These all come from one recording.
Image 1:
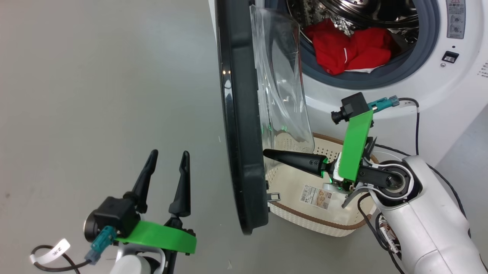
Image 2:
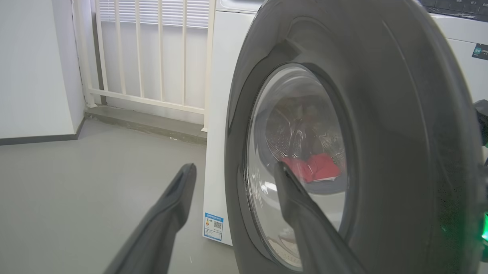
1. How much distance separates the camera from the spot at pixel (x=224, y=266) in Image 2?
61.6 cm
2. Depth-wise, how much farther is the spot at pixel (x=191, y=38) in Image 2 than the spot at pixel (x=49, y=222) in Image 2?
71.1 cm
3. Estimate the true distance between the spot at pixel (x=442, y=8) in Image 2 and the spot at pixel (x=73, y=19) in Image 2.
208.8 cm
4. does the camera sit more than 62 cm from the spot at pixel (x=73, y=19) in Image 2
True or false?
true
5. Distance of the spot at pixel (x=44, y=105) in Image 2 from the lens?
121.5 cm
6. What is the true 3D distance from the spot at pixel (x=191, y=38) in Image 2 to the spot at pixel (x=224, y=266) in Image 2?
139.8 cm
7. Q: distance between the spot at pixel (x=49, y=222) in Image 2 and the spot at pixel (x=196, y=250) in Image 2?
58.1 cm
